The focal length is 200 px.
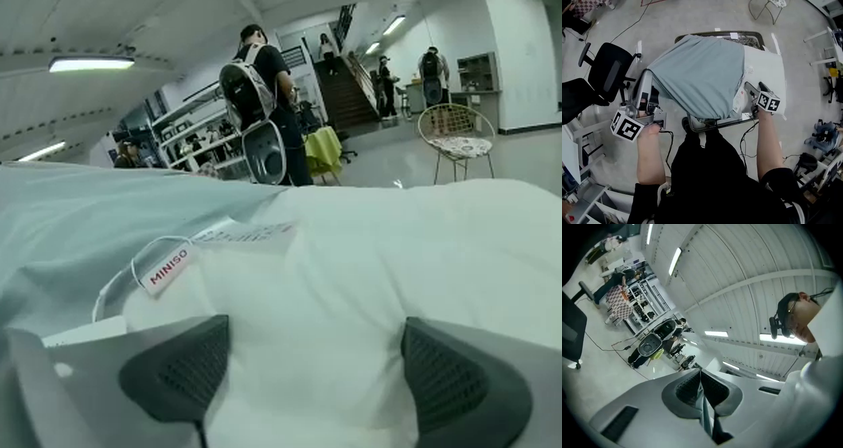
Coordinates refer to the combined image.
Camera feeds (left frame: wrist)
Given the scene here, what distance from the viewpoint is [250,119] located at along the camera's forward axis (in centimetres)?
125.9

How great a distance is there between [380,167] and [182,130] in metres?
3.491

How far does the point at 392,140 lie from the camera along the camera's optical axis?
10.582ft

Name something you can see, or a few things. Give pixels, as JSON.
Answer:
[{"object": "pillowcase", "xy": [72, 233]}, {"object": "backpack", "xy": [254, 93]}, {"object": "sewn label", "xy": [169, 267]}]

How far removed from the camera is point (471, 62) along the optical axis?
1.866 meters

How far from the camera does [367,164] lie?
105.14 inches

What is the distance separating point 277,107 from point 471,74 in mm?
3639

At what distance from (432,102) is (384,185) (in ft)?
6.871

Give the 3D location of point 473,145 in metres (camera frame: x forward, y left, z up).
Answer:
(0.908, -1.225, 0.515)

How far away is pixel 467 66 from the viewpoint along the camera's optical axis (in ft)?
6.536

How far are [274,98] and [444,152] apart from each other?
1112 millimetres

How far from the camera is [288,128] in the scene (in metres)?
1.245

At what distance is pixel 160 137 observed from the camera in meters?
3.532

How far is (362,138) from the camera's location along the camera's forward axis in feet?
10.984

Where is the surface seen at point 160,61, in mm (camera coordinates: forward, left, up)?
(2887, 2296, 2912)
